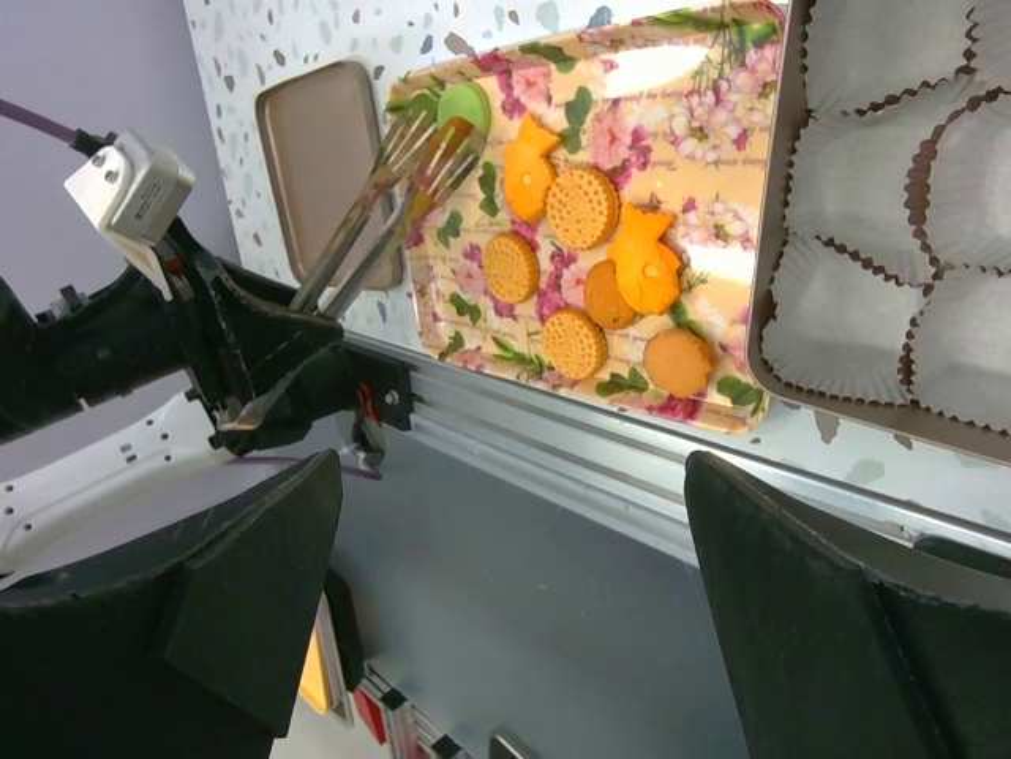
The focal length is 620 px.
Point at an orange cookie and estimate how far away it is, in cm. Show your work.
Location: (580, 196)
Edge pixels: (582, 166), (582, 249)
Apparent size = 249 - 166 = 83 px
Real size ≈ 4.7 cm
Distance from the camera = focal length × real size / apparent size = 620 × 4.7 / 83 = 35.1 cm
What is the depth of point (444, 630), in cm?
68.1
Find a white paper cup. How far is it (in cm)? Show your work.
Location: (833, 340)
Edge pixels: (830, 394), (854, 262)
Apparent size = √((854 - 830)² + (394 - 262)²) = 134 px
Real size ≈ 6.0 cm
Distance from the camera = focal length × real size / apparent size = 620 × 6.0 / 134 = 27.8 cm
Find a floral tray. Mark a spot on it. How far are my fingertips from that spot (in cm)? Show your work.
Where the fingertips would meet: pixel (512, 464), depth ≈ 14.9 cm
Floral tray: pixel (657, 101), depth ≈ 32.5 cm
Ahead = object depth - fingertip depth = 32.5 - 14.9 = 17.6 cm
Right of the fingertips ≈ 7.5 cm
Down from the fingertips ≈ -16.9 cm
Straight-line distance = √(ahead² + right² + down²) = √(17.6² + 7.5² + (-16.9)²) = 25.5 cm
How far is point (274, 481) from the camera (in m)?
0.120
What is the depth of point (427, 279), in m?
0.505
